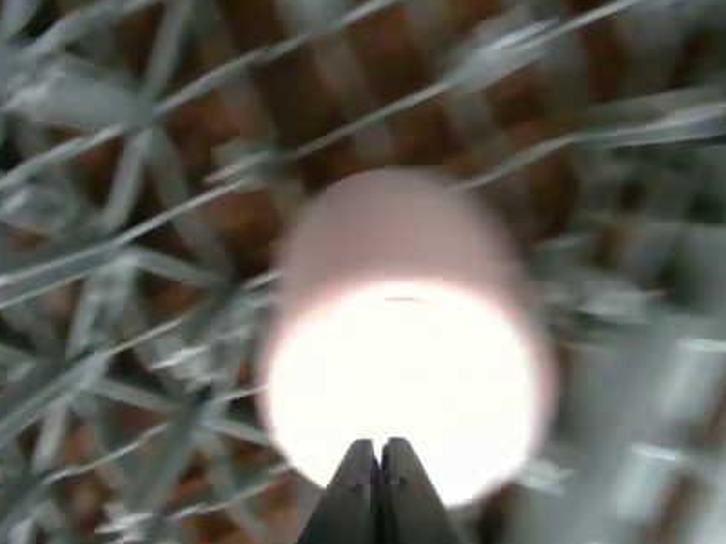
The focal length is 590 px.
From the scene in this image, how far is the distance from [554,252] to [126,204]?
168mm

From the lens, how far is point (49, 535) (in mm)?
254

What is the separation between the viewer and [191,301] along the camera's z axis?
235mm

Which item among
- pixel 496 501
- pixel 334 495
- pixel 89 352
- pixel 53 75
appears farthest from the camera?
pixel 496 501

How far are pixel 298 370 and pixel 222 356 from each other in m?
0.10

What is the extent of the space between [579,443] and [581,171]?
107 millimetres

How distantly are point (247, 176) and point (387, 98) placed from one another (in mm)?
61

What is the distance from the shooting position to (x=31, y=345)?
0.780 feet

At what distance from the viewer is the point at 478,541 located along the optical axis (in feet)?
0.85

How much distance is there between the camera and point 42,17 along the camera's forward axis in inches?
8.45

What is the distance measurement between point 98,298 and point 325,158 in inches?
4.06

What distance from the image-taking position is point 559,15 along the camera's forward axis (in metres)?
0.22

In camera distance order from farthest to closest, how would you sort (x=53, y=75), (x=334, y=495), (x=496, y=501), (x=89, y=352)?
(x=496, y=501) → (x=89, y=352) → (x=53, y=75) → (x=334, y=495)

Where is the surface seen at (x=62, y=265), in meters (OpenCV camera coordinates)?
(-0.101, -0.002, 0.201)

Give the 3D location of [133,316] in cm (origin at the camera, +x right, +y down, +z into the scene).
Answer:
(-9.0, 1.7, 23.4)

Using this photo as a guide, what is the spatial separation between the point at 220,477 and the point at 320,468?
11.9cm

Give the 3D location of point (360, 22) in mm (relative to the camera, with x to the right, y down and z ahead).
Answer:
(-1, -93, 218)

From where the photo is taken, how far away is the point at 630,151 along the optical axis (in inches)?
9.04

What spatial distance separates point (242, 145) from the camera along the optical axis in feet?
0.73

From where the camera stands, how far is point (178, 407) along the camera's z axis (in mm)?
239

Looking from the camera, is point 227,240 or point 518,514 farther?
point 518,514

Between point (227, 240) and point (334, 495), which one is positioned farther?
point (227, 240)

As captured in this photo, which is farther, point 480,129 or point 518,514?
point 518,514
